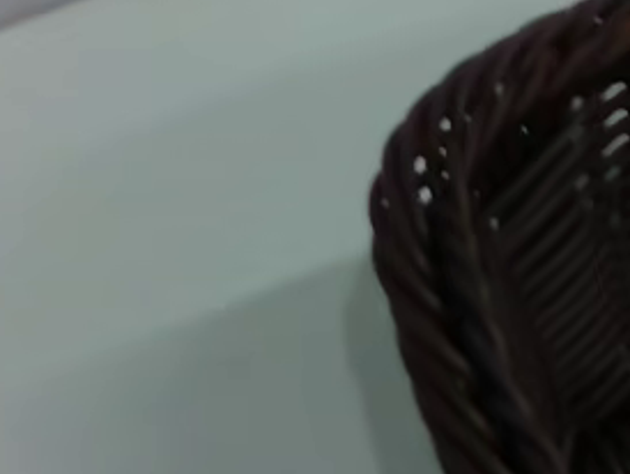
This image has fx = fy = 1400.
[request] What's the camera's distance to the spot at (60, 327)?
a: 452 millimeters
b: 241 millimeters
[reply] a
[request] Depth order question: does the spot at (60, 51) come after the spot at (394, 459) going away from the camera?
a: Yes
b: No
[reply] a
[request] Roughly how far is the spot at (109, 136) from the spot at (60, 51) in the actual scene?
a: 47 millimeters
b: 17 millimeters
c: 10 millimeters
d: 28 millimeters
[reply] a
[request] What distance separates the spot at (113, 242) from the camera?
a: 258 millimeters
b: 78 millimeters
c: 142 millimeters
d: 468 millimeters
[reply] d
